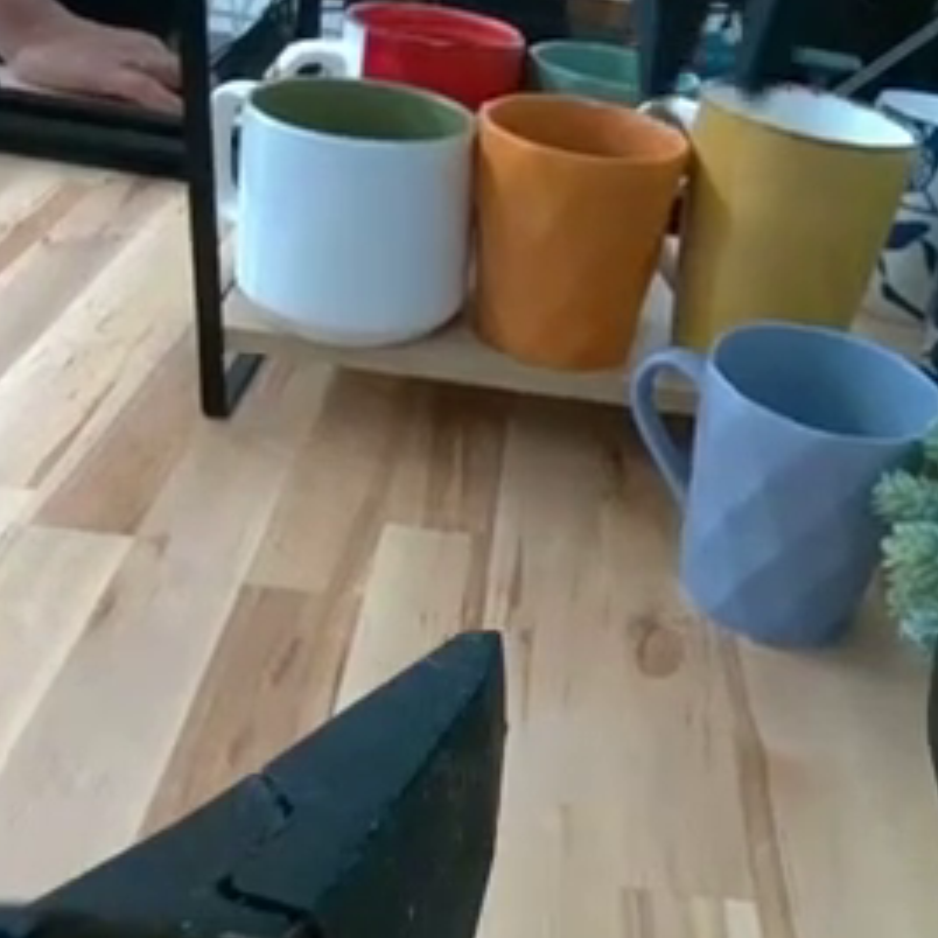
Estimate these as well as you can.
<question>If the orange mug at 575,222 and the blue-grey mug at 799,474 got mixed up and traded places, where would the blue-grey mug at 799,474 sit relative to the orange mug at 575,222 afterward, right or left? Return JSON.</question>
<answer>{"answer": "left"}</answer>
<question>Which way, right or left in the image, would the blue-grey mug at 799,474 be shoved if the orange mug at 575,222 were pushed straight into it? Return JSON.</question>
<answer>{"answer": "right"}</answer>
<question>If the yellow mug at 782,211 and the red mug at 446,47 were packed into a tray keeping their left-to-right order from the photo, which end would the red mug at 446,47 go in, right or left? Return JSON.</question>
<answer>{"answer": "left"}</answer>
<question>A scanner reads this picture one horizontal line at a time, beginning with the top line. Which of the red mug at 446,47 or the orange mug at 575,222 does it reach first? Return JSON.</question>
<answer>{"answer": "the red mug"}</answer>
